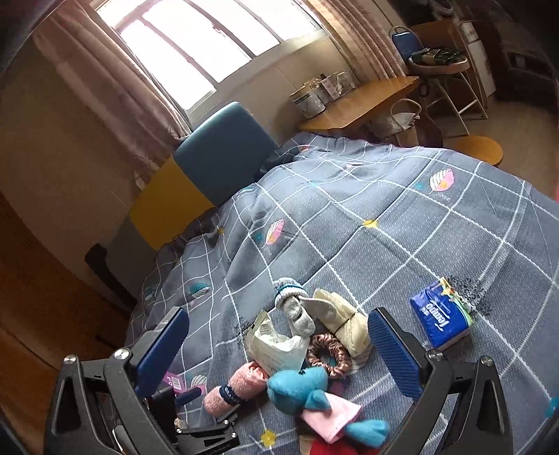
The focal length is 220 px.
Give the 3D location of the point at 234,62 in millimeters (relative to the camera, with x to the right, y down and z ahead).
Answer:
(-249, -1048, 890)

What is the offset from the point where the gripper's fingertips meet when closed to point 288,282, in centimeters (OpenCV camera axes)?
(1.5, 2.4, 20.7)

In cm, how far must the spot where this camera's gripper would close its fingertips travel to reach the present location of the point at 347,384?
18.4

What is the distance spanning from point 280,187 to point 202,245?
39.6 cm

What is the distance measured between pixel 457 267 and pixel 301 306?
0.751 ft

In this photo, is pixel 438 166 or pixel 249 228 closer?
pixel 438 166

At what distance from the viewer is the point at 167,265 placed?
34.96 inches

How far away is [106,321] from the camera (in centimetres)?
113.2

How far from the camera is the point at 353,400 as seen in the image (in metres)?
0.20

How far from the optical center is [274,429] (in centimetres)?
22.0

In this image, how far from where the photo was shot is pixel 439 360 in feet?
0.18

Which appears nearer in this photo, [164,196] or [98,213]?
[164,196]

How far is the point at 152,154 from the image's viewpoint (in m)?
0.91

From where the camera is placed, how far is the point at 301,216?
1.485ft

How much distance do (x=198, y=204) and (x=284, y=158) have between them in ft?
1.38

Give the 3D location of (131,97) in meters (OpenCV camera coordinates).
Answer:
(-0.694, -0.697, 0.657)

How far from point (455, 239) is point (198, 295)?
2.102 feet

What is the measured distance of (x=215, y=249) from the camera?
72.6cm

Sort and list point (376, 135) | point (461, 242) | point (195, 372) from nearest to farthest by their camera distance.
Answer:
1. point (461, 242)
2. point (195, 372)
3. point (376, 135)

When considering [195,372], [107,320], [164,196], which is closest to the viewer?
[195,372]

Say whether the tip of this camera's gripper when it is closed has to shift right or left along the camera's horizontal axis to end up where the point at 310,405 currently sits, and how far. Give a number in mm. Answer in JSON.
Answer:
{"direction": "right", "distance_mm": 33}

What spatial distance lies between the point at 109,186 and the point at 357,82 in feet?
5.26

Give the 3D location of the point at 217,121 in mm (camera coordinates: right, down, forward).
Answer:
(-264, -531, 793)

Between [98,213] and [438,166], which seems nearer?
[438,166]

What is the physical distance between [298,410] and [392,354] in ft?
0.57

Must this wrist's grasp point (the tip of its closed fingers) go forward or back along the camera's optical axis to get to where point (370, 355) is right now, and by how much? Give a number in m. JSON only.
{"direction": "forward", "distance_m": 0.095}

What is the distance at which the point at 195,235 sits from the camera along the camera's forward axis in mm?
876
